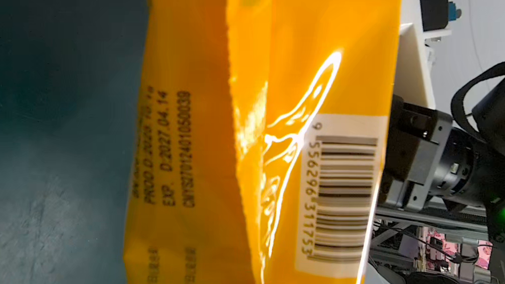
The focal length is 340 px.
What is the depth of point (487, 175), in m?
0.260
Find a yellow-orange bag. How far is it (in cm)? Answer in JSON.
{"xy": [274, 39], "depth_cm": 7.8}
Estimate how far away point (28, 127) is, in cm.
22.7
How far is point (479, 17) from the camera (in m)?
0.447
